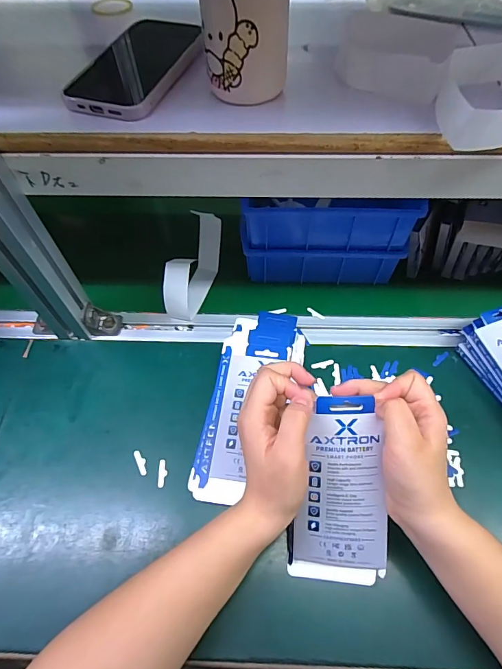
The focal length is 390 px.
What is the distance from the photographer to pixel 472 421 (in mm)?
406

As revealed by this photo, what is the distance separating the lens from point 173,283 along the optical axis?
0.461 m

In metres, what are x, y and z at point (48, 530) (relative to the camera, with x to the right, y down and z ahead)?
(-0.189, 0.184, 0.367)

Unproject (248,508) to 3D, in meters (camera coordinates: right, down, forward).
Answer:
(-0.002, 0.135, 0.301)

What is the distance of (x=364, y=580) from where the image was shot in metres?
0.336

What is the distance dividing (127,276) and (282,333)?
1.440 feet

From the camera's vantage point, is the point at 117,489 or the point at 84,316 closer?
the point at 117,489

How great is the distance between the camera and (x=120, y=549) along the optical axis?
35.9 cm

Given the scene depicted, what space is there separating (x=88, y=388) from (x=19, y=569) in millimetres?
177

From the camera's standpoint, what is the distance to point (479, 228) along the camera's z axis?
0.436 meters

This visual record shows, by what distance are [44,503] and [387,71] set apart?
1.605 ft

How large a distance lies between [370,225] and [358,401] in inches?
8.41

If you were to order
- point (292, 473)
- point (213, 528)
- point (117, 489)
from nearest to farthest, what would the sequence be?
point (292, 473) → point (213, 528) → point (117, 489)

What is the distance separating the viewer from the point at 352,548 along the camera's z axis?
32.6 cm

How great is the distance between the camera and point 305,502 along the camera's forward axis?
0.328 m

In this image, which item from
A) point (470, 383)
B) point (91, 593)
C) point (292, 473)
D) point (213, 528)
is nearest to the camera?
point (292, 473)

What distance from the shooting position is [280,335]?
457 millimetres

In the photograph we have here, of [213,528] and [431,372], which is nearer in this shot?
[213,528]

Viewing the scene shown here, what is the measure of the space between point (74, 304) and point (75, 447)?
152mm

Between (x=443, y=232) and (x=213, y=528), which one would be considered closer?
(x=213, y=528)

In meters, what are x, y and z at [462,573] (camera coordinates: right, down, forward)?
(0.156, 0.176, 0.283)

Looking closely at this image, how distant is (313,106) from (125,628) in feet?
1.396

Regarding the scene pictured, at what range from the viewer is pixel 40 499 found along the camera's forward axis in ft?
1.256
